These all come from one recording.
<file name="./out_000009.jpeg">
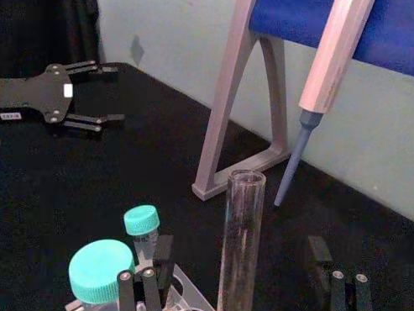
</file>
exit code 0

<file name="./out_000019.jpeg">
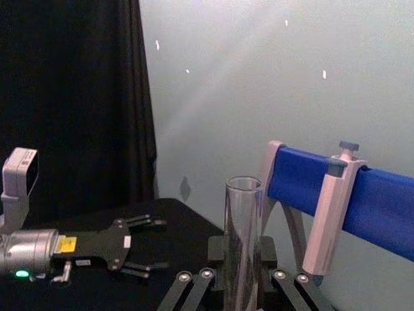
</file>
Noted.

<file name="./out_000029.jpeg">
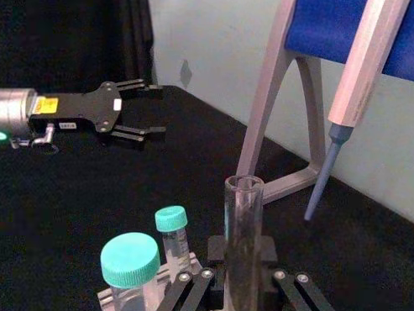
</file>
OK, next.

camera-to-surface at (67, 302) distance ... 32.4cm
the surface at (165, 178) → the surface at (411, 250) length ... 33.8cm
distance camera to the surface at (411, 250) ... 36.1cm
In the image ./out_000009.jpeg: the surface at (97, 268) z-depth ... 18.5cm
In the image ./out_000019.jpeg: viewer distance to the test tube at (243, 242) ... 14.1cm
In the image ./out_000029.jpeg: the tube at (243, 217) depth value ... 13.9cm
